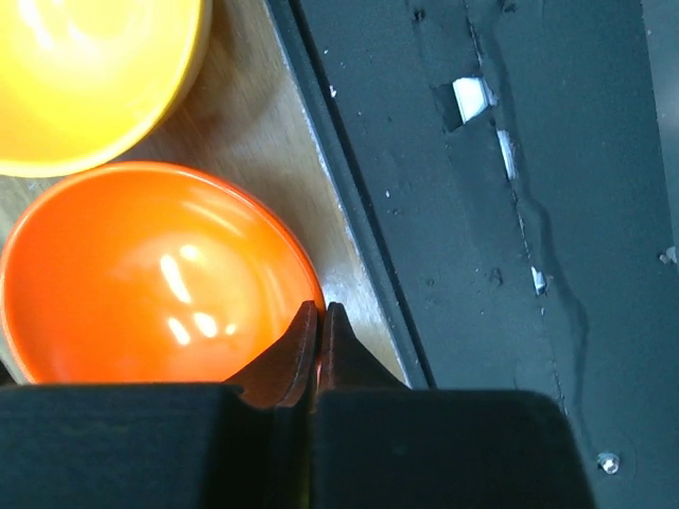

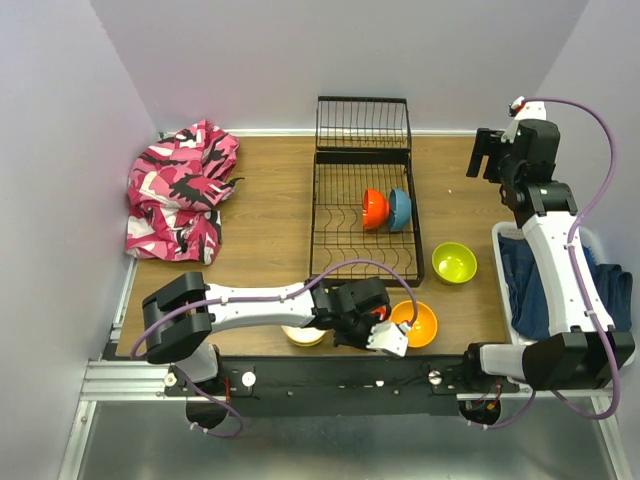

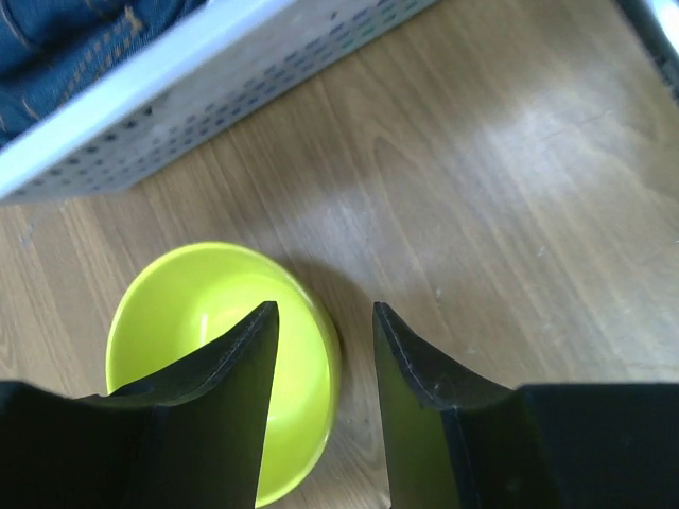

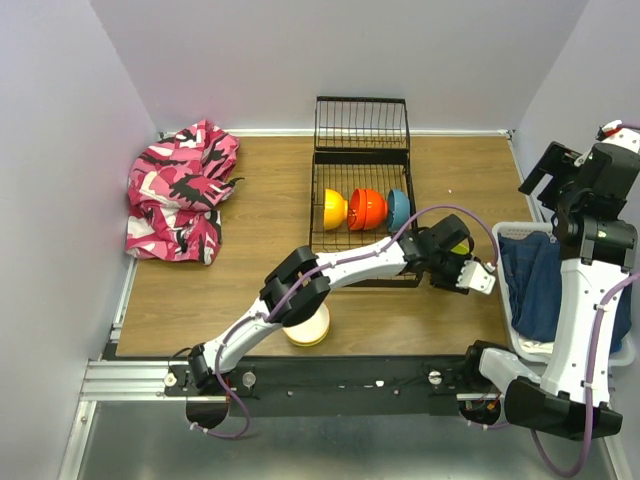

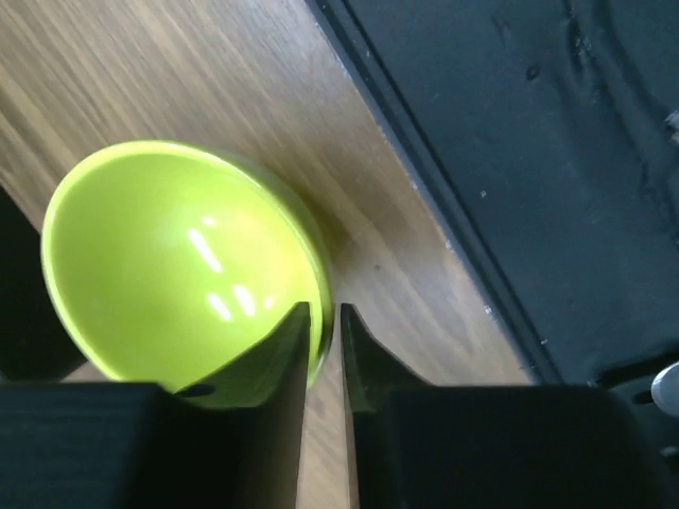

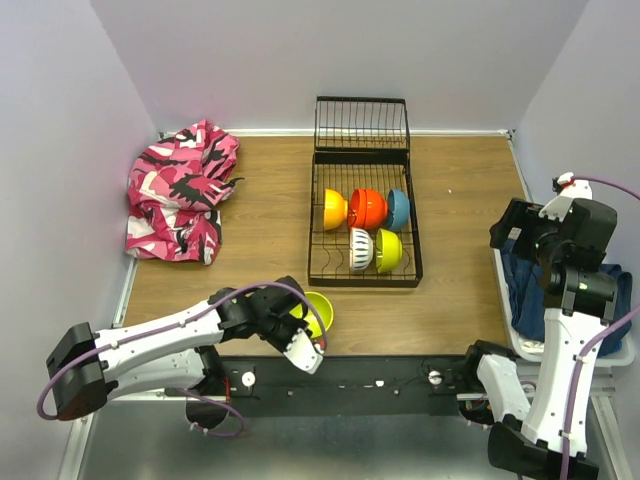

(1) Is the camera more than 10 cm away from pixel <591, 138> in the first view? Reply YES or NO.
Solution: YES
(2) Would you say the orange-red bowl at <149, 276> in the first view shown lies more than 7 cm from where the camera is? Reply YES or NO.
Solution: YES
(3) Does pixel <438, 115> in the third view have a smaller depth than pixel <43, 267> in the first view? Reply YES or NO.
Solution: NO
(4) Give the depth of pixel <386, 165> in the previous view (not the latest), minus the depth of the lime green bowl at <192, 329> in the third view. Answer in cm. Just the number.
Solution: -4.9
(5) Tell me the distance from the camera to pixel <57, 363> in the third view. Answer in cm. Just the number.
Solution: 26.7
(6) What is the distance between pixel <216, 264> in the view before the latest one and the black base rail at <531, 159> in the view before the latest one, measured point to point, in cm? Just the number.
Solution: 13.3
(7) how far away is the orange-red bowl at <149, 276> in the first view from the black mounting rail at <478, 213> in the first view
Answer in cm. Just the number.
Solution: 13.9
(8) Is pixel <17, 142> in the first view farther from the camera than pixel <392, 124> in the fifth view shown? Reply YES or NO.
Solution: NO
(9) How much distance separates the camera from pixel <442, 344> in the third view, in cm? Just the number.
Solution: 19.6
